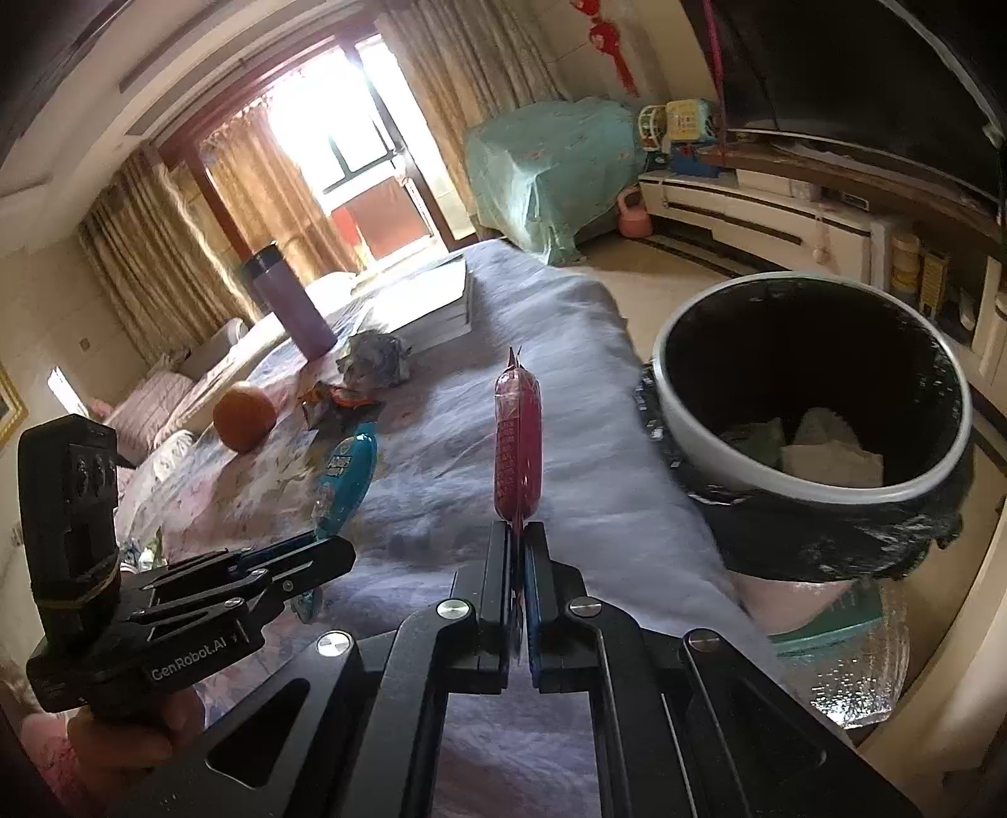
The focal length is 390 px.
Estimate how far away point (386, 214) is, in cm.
315.4
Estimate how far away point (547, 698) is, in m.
0.122
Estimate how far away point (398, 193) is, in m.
3.065
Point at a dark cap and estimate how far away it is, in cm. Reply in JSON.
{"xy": [264, 259], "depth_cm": 44.3}
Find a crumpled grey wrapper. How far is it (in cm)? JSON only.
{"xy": [374, 365], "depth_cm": 34.8}
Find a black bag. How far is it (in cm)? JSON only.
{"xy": [813, 535], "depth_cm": 11.8}
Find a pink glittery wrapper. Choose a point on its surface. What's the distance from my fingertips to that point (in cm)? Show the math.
Where the fingertips would meet: at (515, 540), depth ≈ 12.9 cm
Pink glittery wrapper: at (517, 440), depth ≈ 11.3 cm
Ahead = object depth − fingertip depth = 11.3 − 12.9 = -1.6 cm
Right of the fingertips ≈ 0.0 cm
Down from the fingertips ≈ -3.4 cm
Straight-line distance = √(ahead² + right² + down²) = √((-1.6)² + 0.0² + (-3.4)²) = 3.8 cm
